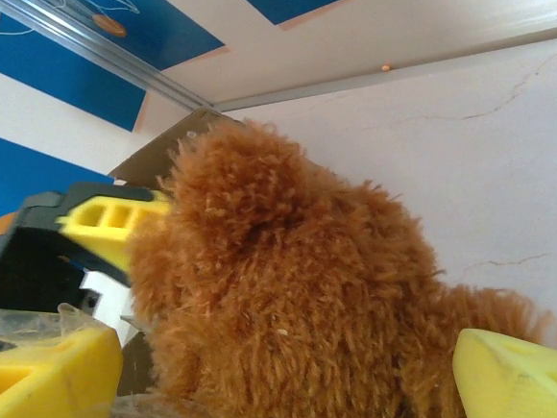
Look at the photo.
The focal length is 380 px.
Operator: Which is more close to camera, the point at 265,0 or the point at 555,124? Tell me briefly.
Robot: That would be the point at 555,124.
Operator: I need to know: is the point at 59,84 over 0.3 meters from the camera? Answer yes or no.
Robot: Yes.
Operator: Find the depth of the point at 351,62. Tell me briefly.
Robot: 0.58 meters, roughly.
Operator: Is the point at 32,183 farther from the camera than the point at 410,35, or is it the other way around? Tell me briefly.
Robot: The point at 32,183 is more distant.
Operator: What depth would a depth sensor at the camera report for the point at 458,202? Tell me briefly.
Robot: I'd say 0.41 meters.
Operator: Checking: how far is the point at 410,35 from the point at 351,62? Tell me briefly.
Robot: Estimated: 0.12 meters.
